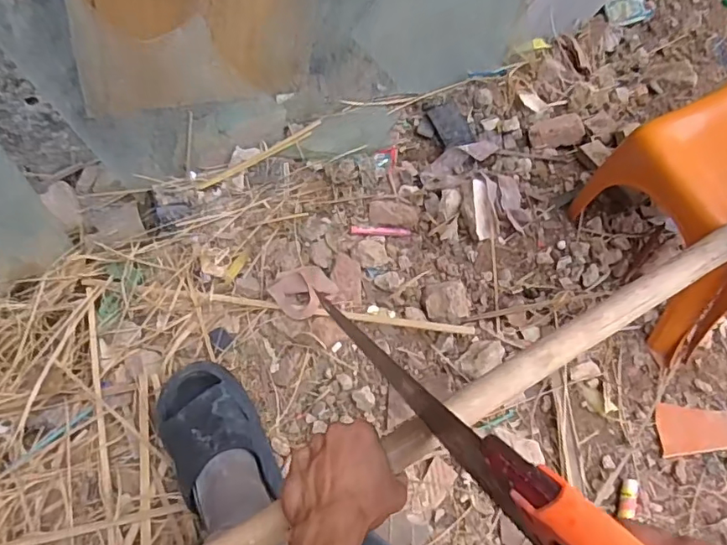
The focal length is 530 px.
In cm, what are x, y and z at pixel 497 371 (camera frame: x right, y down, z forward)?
(13.9, 10.2, 53.7)

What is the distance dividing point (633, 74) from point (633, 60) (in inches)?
1.38

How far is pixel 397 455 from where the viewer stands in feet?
1.623

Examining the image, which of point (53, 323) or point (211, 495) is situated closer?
point (211, 495)

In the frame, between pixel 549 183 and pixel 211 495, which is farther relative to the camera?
pixel 549 183

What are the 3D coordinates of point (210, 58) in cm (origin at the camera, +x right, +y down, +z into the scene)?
(-24.8, -34.8, 86.6)

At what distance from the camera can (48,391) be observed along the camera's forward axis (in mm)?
745

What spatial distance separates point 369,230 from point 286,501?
50.7cm

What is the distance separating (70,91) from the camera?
32.35 inches

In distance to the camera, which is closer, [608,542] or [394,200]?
[608,542]

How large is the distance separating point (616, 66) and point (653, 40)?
108 mm

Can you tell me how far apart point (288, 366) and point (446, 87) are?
0.608m

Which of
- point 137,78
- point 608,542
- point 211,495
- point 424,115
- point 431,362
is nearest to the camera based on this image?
point 608,542

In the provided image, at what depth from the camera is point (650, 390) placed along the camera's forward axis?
73.2cm

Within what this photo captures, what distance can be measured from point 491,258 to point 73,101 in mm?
694

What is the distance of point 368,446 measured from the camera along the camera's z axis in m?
0.471

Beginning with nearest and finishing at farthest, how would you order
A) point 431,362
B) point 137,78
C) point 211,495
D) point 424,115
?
point 211,495, point 431,362, point 137,78, point 424,115

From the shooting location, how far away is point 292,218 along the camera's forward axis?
875mm

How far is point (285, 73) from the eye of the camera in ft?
3.204

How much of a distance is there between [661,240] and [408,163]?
17.42 inches

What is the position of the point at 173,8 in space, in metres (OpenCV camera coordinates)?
(-0.279, -0.390, 0.791)

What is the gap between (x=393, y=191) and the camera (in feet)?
2.966

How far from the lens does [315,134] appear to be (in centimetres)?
94.6
